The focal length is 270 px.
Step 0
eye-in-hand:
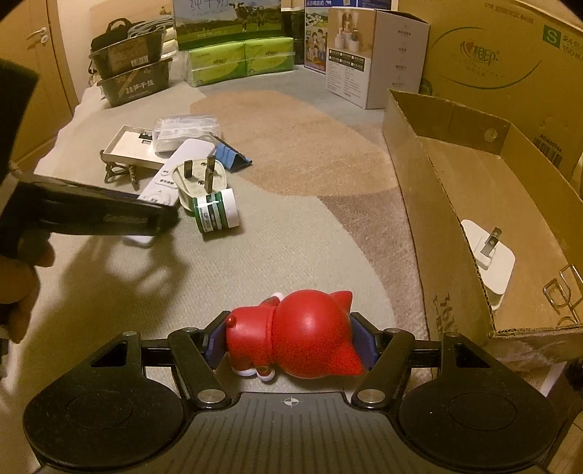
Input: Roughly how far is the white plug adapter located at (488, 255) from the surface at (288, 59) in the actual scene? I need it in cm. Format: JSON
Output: {"result_cm": 65.4}
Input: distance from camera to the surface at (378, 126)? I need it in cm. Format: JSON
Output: {"result_cm": 35.5}
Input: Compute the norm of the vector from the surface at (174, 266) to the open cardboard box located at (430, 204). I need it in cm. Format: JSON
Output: {"result_cm": 19.0}
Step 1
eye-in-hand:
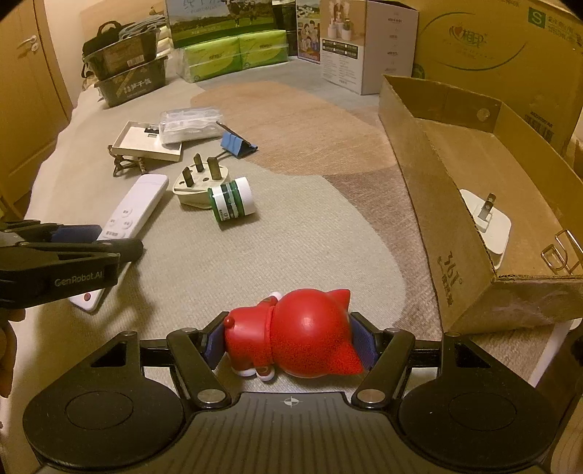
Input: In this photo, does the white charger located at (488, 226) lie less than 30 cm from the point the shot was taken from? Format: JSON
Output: {"result": true}
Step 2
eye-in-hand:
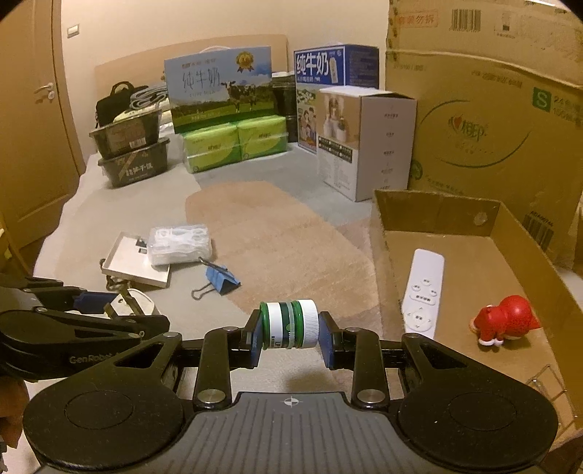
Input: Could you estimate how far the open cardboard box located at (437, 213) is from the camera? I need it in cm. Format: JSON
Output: {"result_cm": 34.6}
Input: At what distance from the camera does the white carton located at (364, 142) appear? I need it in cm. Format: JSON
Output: {"result_cm": 39.1}
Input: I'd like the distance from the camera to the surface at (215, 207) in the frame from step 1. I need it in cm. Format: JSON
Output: {"result_cm": 20.4}
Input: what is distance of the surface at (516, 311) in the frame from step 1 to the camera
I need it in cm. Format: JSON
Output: {"result_cm": 11.7}
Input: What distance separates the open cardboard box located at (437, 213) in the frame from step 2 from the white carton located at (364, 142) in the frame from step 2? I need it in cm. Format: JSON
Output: {"result_cm": 15.6}
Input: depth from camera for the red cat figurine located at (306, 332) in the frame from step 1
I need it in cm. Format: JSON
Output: {"result_cm": 10.5}
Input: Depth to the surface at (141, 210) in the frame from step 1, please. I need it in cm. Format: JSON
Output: {"result_cm": 21.2}
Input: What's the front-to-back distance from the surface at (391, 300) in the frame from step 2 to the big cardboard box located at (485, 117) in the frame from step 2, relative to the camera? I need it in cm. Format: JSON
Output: {"result_cm": 7.2}
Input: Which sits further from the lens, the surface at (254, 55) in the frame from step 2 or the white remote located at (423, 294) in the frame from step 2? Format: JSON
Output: {"result": "surface at (254, 55) in the frame from step 2"}
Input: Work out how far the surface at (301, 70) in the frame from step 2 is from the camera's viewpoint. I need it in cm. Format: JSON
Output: {"result_cm": 56.6}
